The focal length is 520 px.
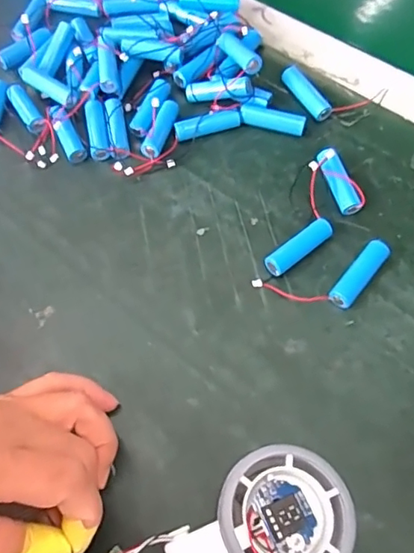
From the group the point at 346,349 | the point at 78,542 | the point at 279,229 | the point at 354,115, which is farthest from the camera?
the point at 354,115

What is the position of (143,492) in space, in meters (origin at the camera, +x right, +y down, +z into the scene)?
(-0.035, 0.117, 0.290)

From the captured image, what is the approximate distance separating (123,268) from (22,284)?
0.220 ft

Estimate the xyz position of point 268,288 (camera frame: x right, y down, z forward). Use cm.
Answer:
(3.9, 0.7, 33.9)

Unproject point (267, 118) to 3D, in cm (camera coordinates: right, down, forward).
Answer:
(4.5, -11.9, 39.0)

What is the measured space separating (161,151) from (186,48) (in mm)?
93

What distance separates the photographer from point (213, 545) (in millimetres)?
248

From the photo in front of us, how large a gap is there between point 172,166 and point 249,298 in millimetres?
115

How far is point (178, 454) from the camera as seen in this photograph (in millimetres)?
298

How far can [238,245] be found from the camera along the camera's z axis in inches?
13.89

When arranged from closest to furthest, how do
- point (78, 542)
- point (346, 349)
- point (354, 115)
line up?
point (78, 542) < point (346, 349) < point (354, 115)

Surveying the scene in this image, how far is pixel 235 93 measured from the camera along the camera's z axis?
15.20 inches

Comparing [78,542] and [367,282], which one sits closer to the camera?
[78,542]

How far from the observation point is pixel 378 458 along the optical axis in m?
0.298

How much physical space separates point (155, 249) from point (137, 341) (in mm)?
65

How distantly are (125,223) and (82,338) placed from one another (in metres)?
0.085

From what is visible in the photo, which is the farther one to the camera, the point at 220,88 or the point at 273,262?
the point at 220,88

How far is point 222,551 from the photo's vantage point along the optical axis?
246 mm

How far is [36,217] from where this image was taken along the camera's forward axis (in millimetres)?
363

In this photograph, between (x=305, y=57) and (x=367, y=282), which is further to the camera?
(x=305, y=57)

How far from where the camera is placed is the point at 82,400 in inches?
10.72

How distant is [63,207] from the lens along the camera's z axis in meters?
0.364

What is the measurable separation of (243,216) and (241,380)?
11.4 centimetres
